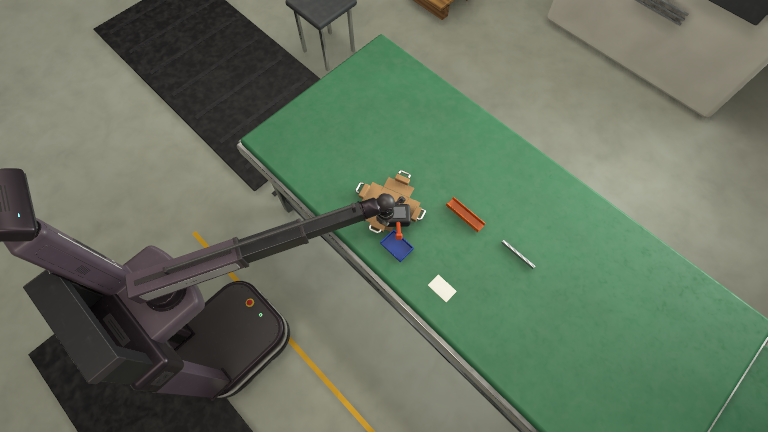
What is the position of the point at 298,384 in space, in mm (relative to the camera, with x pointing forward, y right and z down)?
(2602, -503, 990)

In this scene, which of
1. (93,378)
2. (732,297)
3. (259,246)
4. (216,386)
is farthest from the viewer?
(216,386)

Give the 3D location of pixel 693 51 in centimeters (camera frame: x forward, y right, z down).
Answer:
(306.8, 214.5, -114.0)

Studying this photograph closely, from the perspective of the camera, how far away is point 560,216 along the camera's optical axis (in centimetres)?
210.2

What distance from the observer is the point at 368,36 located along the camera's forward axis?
3719 millimetres

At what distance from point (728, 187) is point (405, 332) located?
249.7cm

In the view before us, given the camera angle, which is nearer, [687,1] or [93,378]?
[93,378]

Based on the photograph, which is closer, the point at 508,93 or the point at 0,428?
the point at 0,428

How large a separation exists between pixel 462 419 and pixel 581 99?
98.58 inches

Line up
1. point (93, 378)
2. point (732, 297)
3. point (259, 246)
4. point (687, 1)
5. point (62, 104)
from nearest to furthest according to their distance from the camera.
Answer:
1. point (93, 378)
2. point (259, 246)
3. point (732, 297)
4. point (687, 1)
5. point (62, 104)

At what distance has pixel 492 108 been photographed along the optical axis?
3406 millimetres

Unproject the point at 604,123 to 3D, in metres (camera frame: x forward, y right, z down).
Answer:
(3.341, 1.664, -0.698)

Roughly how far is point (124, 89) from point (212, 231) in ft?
4.952

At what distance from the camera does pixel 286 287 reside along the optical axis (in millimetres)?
2841

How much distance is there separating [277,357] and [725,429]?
2.197 metres

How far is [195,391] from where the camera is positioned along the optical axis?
2063 mm

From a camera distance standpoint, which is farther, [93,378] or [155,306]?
[155,306]

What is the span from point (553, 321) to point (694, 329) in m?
0.594

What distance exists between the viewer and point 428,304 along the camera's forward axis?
1935 millimetres

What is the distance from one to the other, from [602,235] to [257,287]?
79.66 inches

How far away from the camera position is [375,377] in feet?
8.577

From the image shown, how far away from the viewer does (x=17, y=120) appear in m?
3.393

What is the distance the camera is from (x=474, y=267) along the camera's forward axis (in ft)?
6.569
